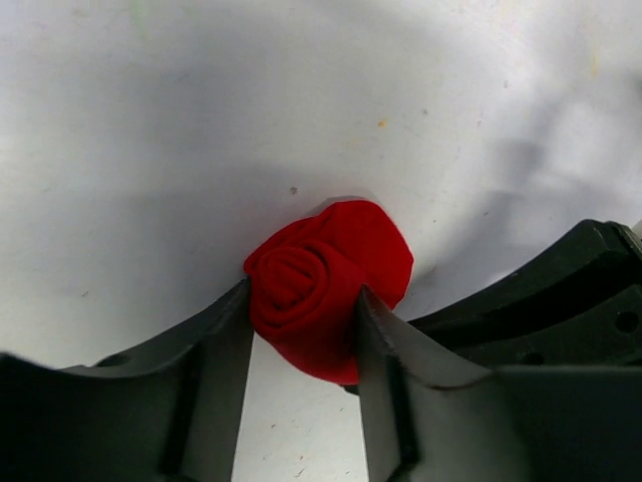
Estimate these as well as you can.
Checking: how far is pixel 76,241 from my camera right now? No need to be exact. 0.11 metres.
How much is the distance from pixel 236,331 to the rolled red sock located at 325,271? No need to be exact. Around 0.04 metres.
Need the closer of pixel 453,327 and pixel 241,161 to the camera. It's pixel 241,161.
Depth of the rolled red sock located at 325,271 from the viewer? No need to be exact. The camera is 0.14 metres from the rolled red sock located at 325,271.
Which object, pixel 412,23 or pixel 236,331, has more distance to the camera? Looks like pixel 412,23.
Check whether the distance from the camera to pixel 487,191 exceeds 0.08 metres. yes
